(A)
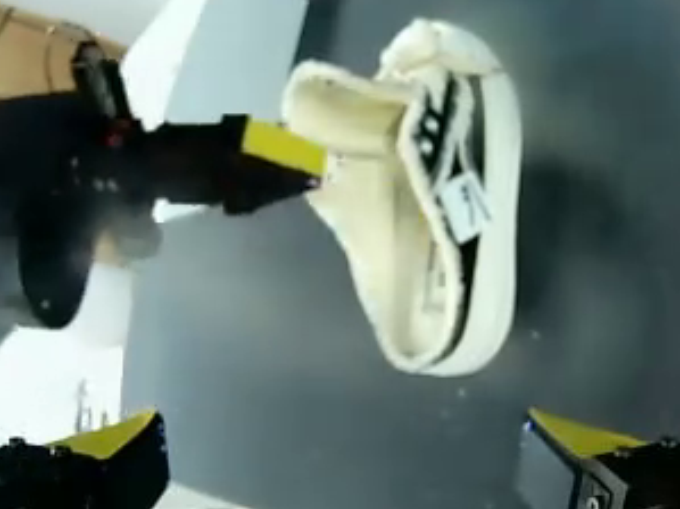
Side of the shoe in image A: right.
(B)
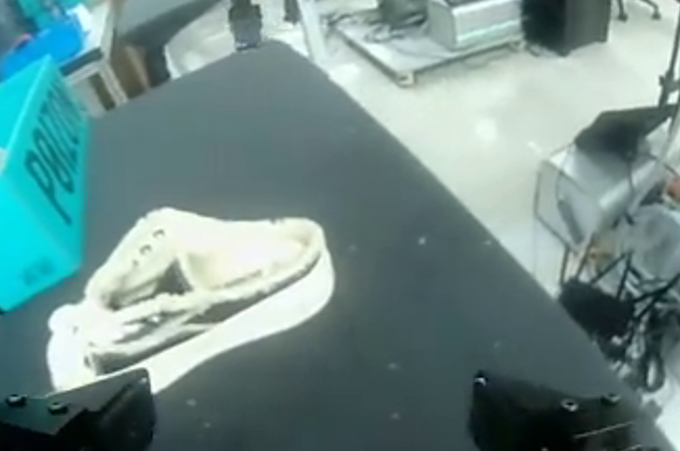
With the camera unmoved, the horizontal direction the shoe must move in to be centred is right.
